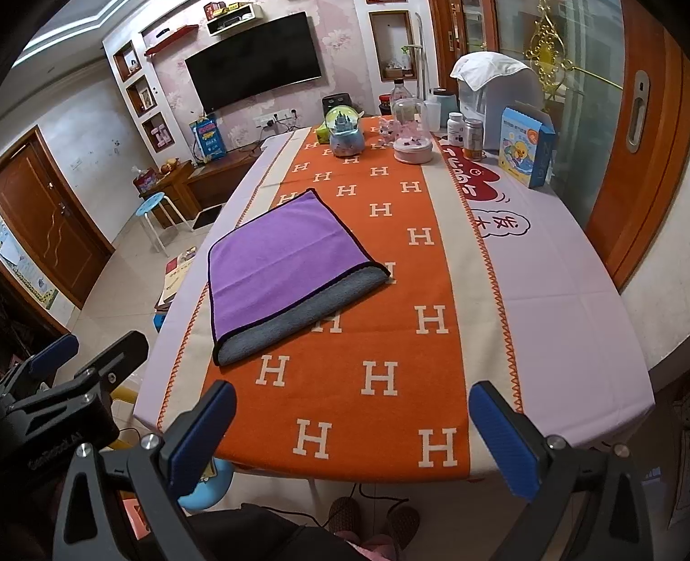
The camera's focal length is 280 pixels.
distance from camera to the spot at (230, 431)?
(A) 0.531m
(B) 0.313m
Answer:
(B)
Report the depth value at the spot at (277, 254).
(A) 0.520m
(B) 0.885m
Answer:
(A)
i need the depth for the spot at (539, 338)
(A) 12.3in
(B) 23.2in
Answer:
(A)
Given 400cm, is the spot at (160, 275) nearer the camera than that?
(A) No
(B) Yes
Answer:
(B)
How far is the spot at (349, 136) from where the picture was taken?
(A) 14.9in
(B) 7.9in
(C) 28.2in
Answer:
(C)
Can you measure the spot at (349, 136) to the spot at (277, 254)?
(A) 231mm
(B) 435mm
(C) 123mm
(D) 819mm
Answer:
(B)
